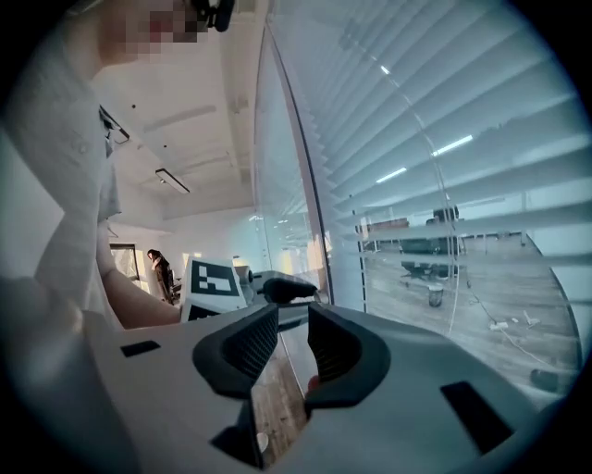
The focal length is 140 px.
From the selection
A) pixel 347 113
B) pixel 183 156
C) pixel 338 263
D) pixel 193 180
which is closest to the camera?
pixel 347 113

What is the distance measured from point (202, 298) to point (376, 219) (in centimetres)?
20.0

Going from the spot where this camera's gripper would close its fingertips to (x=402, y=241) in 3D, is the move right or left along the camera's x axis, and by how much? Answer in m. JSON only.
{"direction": "right", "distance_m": 0.116}

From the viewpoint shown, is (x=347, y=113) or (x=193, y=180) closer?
(x=347, y=113)

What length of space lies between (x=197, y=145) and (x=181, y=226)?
2.756 m

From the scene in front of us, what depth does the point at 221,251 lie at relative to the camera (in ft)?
13.644

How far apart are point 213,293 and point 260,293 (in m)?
0.089

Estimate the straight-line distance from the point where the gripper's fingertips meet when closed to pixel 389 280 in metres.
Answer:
0.117

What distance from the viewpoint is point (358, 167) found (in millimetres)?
153

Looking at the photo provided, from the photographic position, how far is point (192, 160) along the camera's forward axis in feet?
8.960

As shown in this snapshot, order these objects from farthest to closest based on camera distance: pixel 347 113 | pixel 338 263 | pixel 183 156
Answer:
pixel 183 156, pixel 338 263, pixel 347 113

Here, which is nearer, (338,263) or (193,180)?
(338,263)

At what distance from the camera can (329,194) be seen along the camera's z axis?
21.5cm

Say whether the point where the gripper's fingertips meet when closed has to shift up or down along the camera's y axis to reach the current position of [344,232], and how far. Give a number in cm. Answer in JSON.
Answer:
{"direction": "up", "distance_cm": 5.5}

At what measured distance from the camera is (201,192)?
4.067m

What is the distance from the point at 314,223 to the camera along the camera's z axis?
23.9 centimetres

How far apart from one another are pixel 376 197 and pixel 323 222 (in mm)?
101

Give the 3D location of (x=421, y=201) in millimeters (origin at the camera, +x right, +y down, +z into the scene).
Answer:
(107, -27, 91)

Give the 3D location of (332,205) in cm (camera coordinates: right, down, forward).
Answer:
(6.2, -4.6, 21.4)

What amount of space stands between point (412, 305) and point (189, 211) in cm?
528.0

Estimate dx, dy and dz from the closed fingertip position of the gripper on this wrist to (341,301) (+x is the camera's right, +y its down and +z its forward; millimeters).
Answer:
(87, 58, 104)

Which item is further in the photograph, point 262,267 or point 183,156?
point 262,267

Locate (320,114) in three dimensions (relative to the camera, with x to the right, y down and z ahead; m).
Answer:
(0.048, -0.206, 0.196)

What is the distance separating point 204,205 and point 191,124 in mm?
2776

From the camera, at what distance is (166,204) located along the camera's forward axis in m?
3.743

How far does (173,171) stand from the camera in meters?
2.818

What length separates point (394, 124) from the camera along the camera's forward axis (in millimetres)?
93
